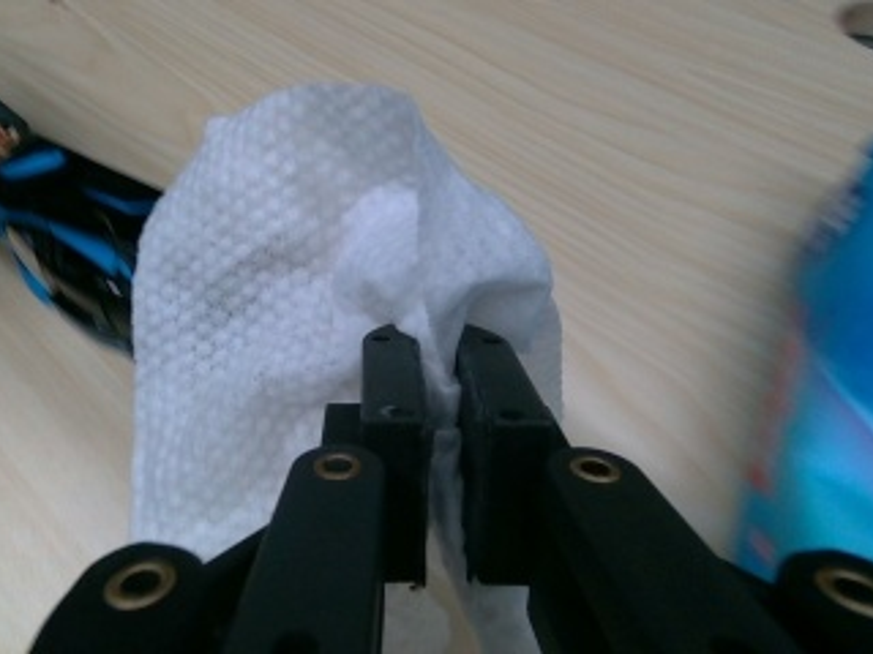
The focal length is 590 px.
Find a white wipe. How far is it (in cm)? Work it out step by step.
Position in the image: (326, 235)
Endpoints: (135, 332), (557, 332)
Span in the image = 557 − 135 = 422 px
True span ≈ 9.3 cm
Depth = focal length × true span / span in the image = 590 × 9.3 / 422 = 13.0 cm
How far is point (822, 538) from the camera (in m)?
0.12
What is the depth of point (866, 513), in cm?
11.7
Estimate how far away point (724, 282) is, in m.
0.21
